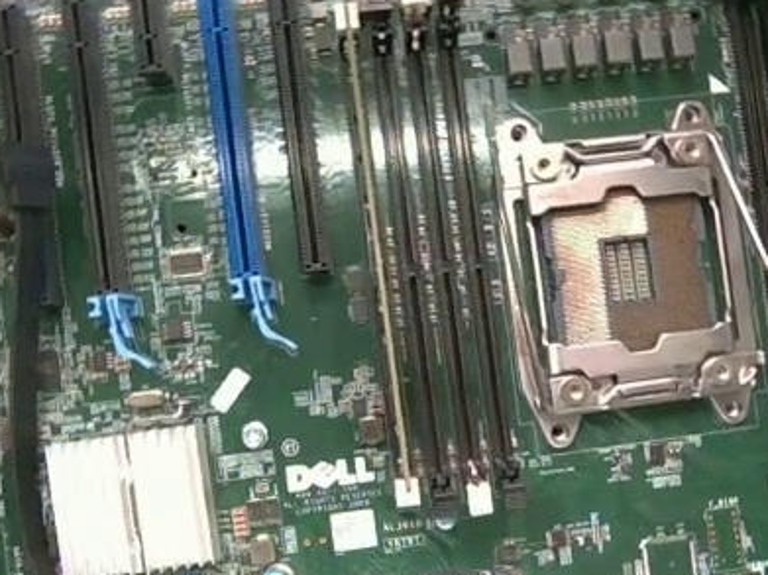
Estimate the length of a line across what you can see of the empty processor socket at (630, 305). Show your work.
Actual size ≈ 8.4 cm
Edge pixels: (607, 137), (645, 405)
Size in the image = sqrt((645 - 607)^2 + (405 - 137)^2) = 271 px
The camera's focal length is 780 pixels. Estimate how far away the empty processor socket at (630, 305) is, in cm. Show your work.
Depth = focal length * actual size / size in the image = 780 * 8.4 / 271 = 24.2 cm
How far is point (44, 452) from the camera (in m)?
0.23
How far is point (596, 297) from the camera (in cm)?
24.0
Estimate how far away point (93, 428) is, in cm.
23.4
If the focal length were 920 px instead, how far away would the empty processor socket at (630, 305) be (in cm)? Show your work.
Depth = focal length * actual size / size in the image = 920 * 8.4 / 271 = 28.5 cm
